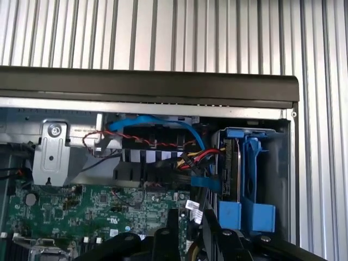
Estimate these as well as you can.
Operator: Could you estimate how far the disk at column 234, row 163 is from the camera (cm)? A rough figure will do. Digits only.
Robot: 22
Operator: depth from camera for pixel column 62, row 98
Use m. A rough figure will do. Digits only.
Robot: 0.22
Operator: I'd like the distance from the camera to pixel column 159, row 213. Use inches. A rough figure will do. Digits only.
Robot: 14
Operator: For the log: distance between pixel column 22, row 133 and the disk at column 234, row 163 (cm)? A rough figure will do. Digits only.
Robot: 28
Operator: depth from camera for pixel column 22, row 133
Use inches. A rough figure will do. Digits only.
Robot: 11
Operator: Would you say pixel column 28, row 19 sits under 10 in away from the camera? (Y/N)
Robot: N
